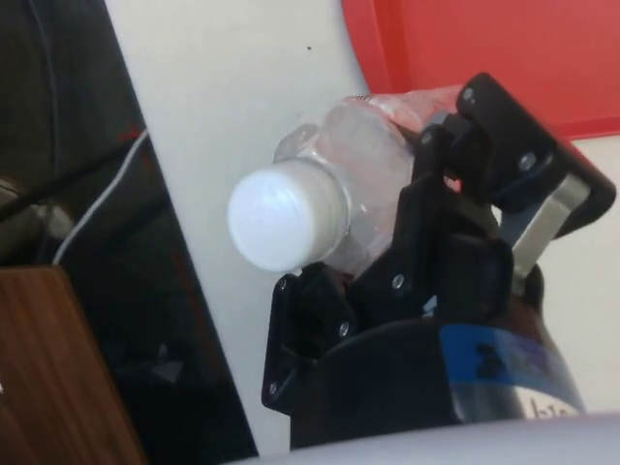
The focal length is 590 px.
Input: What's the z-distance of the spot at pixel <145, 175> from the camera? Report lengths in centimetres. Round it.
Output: ~147cm
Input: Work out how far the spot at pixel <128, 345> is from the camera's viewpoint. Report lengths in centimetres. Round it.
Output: ~175cm
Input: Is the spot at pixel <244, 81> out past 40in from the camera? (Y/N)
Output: N
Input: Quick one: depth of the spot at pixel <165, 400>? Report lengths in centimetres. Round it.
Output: ~181cm
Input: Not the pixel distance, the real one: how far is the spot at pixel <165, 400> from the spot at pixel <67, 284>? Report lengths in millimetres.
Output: ~1212mm
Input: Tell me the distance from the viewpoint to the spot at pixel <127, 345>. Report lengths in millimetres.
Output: ~1749mm
